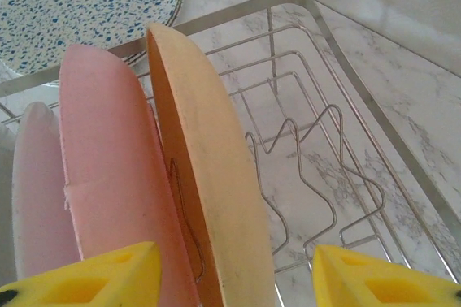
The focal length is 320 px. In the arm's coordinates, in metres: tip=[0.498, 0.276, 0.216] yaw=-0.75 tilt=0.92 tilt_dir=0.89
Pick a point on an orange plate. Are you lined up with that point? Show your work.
Orange plate: pixel (210, 182)
Going straight down, the gripper lands at: (239, 263)
Gap right in the picture ~ -0.008 m
Gap up in the picture ~ 0.024 m
Picture right, in the arm's axes = (cos(yaw), sin(yaw)) = (cos(-0.75), sin(-0.75)) = (0.732, -0.682)
Picture up, in the arm's axes = (-sin(yaw), cos(yaw)) = (0.682, 0.732)
Move = gap right * picture right + gap up * picture up = -0.008 * (0.732, -0.682) + 0.024 * (0.682, 0.732) = (0.011, 0.023) m
Goal = tip + move = (0.498, 0.276) + (0.011, 0.023) = (0.509, 0.299) m
Distance to move = sqrt(0.011**2 + 0.023**2) = 0.025 m
Lined up (within 0.02 m)? 0.025 >= 0.02, so no
